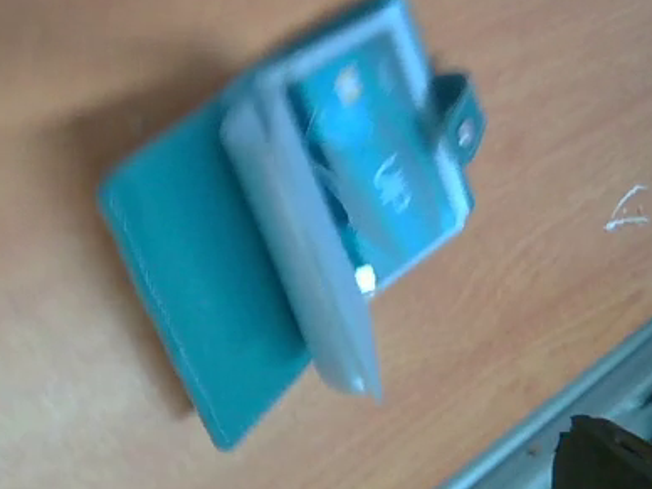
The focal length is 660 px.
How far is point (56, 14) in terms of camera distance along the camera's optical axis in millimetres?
182

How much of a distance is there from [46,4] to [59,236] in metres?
0.068

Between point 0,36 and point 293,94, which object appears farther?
point 293,94

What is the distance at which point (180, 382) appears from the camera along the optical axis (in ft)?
0.741

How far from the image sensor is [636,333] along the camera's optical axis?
0.423 meters

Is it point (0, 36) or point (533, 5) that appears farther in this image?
point (533, 5)

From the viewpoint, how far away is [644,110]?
0.394 metres

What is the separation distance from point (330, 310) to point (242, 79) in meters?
0.084

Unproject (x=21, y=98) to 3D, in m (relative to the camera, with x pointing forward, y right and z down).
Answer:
(0.179, -0.088, -0.042)

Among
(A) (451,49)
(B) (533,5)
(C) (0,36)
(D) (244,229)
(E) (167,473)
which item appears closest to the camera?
(C) (0,36)

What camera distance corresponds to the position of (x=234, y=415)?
21.7 centimetres

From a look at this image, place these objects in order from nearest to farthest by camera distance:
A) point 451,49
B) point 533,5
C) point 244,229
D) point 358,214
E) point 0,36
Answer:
point 0,36, point 244,229, point 358,214, point 451,49, point 533,5

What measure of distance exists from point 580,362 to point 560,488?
31.0cm

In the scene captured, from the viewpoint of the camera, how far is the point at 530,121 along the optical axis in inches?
12.98

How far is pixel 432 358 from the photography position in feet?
1.009

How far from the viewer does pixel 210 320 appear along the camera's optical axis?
0.204 meters

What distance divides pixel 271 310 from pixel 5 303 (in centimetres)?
8.4

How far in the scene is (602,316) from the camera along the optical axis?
39.5 centimetres

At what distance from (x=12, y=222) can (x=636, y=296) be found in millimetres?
362

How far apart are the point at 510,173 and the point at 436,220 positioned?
0.070m

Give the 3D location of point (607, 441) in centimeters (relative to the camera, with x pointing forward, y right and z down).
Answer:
(8.9, 3.5, 2.5)

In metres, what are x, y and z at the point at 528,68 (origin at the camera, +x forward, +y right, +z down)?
(0.323, 0.095, -0.084)

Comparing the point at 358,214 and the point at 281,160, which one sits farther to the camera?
the point at 358,214
